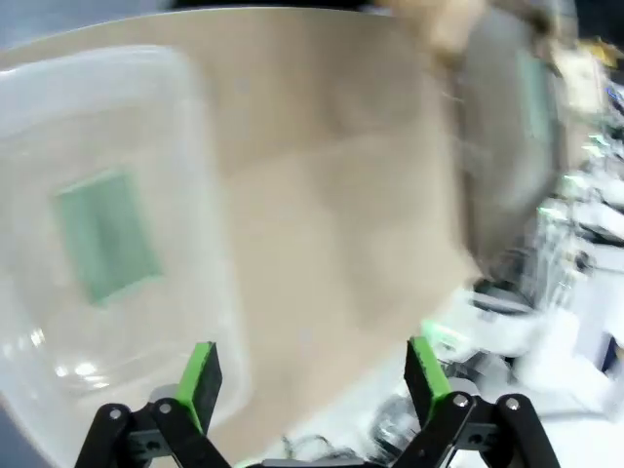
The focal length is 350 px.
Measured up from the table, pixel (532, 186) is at 8.7 in.
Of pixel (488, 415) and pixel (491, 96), pixel (491, 96) is lower.
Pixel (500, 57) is 8.1 in above the table.
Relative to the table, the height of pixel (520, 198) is 8.6 in.
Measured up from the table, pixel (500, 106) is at 8.2 in.
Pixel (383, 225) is 0.0 in above the table.
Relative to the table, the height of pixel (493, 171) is 8.2 in.
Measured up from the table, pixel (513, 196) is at 8.5 in.
